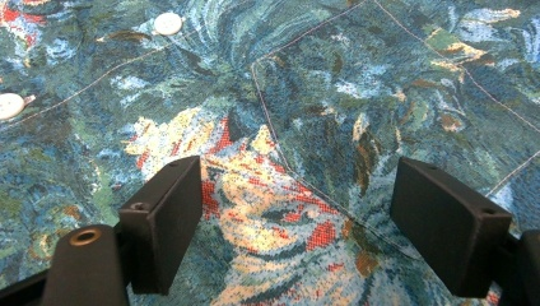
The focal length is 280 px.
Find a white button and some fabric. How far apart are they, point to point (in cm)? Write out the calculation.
White button: pixel (167, 23), depth ~ 14.2 cm
Fabric: pixel (302, 91), depth ~ 12.9 cm
Gap across the image ~ 7.8 cm
Depth gap = 14.2 - 12.9 = 1.3 cm
Straight-line distance = sqrt(gap across the image**2 + depth gap**2) = sqrt(7.8**2 + 1.3**2) = 7.9 cm
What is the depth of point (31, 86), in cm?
12.9
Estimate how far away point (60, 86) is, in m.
0.130
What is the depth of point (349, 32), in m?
0.146
